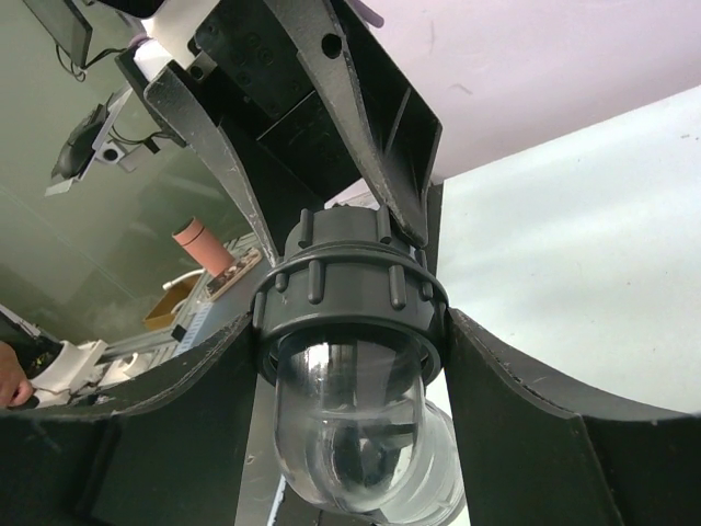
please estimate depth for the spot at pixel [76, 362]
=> Approximately 94.7 cm
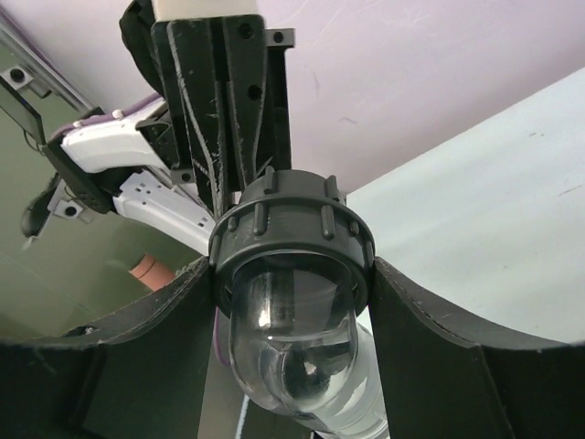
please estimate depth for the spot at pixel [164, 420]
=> Approximately 8.5 cm
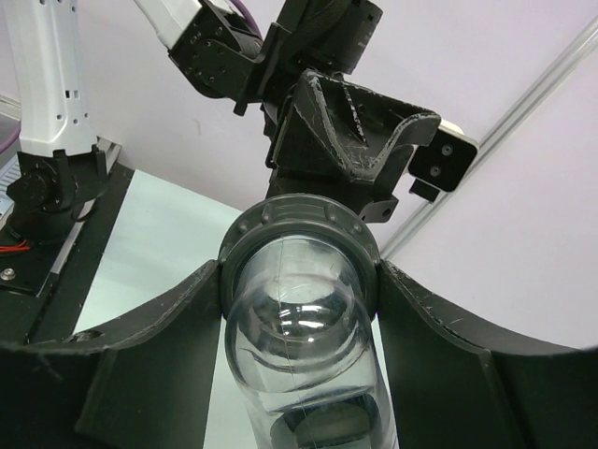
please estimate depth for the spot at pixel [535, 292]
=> Approximately 66.7 cm
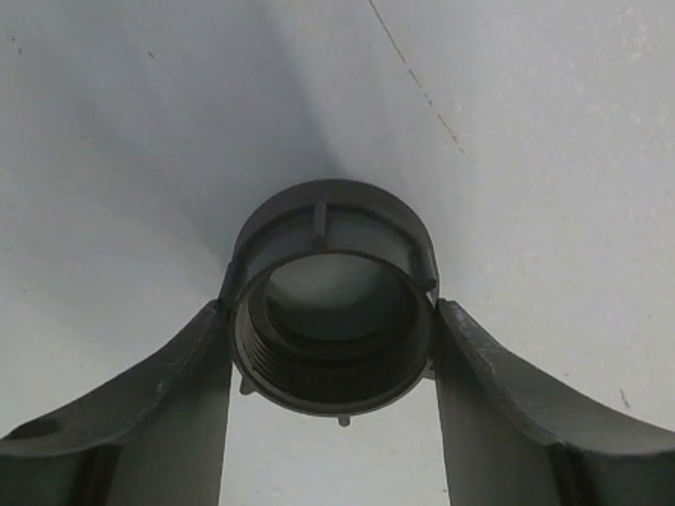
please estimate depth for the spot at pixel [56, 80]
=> Approximately 14.1 cm
